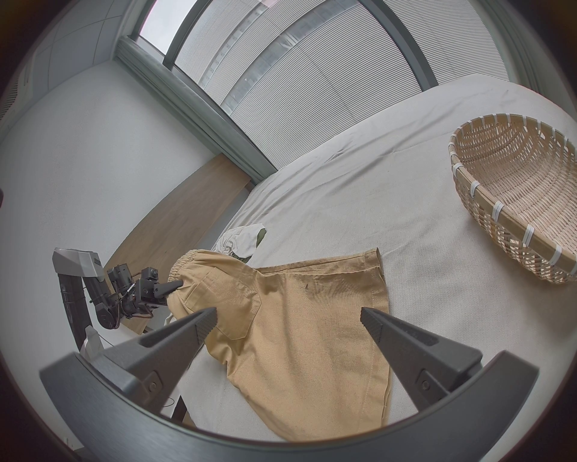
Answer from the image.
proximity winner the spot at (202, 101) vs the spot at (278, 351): spot at (278, 351)
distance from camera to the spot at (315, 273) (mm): 276
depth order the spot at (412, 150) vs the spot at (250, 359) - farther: spot at (412, 150)
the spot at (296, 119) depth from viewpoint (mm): 1033
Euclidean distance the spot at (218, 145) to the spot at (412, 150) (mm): 1430
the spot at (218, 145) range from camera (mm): 1218
